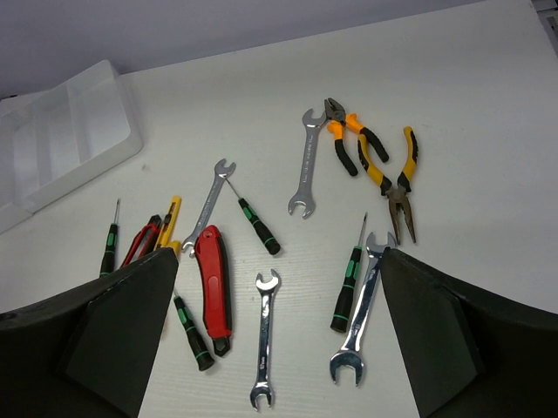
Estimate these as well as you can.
- Which sits further from the lens, pixel <268, 161> or the wrench at <360, 305>?
- pixel <268, 161>
- Which sits further from the lens, pixel <26, 354> or pixel <418, 79>?
- pixel <418, 79>
- Which sits further from the lens, pixel <237, 64> or pixel <325, 388>?
- pixel <237, 64>
